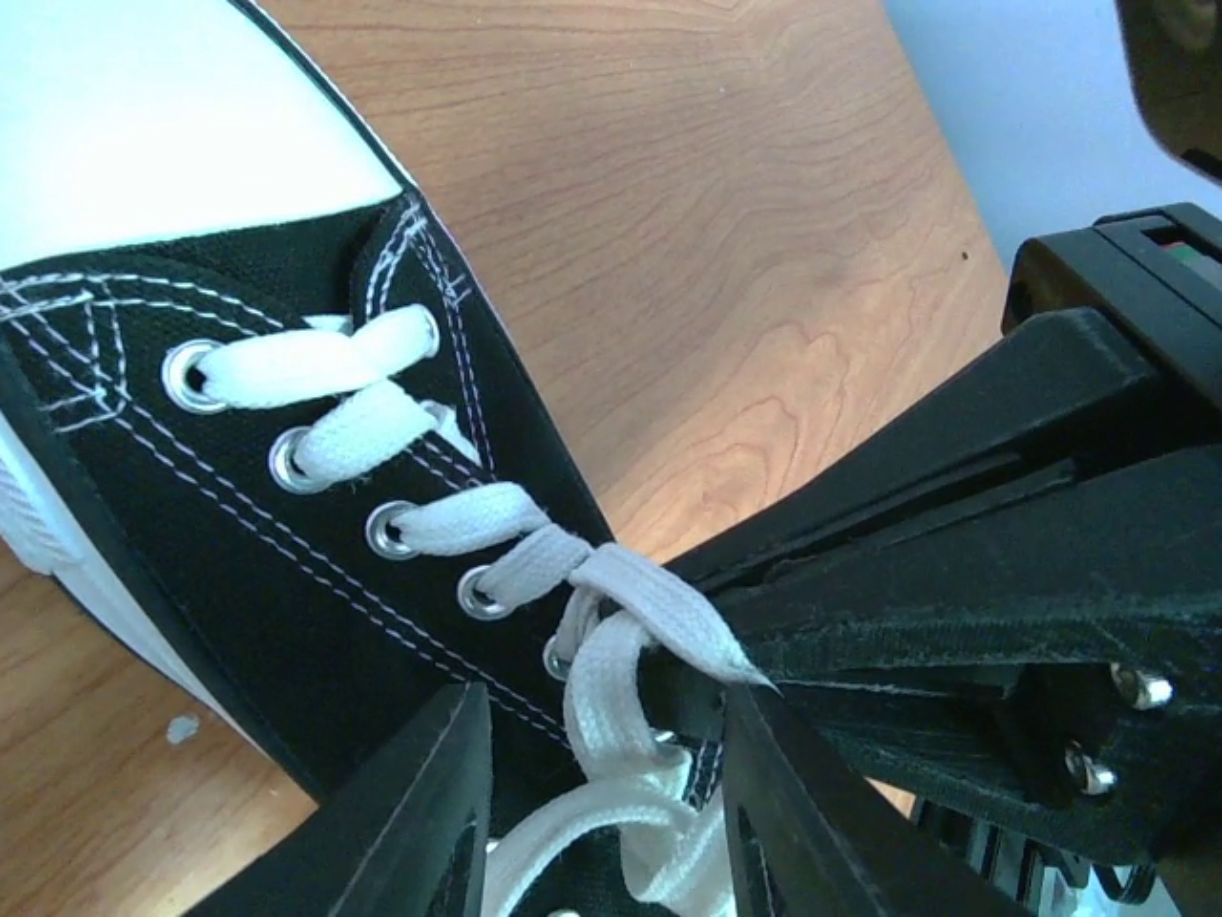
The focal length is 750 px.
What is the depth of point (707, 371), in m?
0.245
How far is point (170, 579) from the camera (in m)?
0.098
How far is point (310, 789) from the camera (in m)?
0.106
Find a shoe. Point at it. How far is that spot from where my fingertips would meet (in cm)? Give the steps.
Where the fingertips would meet: pixel (609, 731), depth ≈ 9.5 cm
Shoe: pixel (287, 459), depth ≈ 10.3 cm
Ahead = object depth - fingertip depth = 10.3 - 9.5 = 0.8 cm
Right of the fingertips ≈ -4.5 cm
Down from the fingertips ≈ -3.5 cm
Straight-line distance = sqrt(ahead^2 + right^2 + down^2) = sqrt(0.8^2 + (-4.5)^2 + (-3.5)^2) = 5.8 cm
